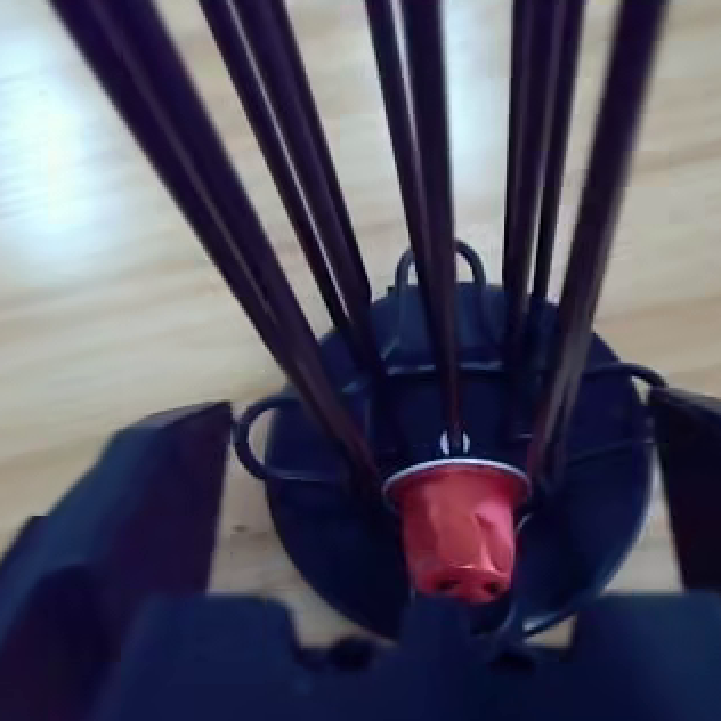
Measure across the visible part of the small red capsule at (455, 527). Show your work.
Physical size ≈ 2.7 cm
Opposite edges: (399, 518), (516, 537)
Size in the image = √((516 − 399)² + (537 − 518)²) = 119 px
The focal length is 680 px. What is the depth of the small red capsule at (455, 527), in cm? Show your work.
Depth = focal length × physical size / size in the image = 680 × 2.7 / 119 = 15.4 cm
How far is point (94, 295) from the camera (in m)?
0.229
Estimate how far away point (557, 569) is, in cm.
17.8
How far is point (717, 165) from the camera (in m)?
0.230
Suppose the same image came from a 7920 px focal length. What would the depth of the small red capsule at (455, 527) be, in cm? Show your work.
Depth = focal length × physical size / size in the image = 7920 × 2.7 / 119 = 179.7 cm
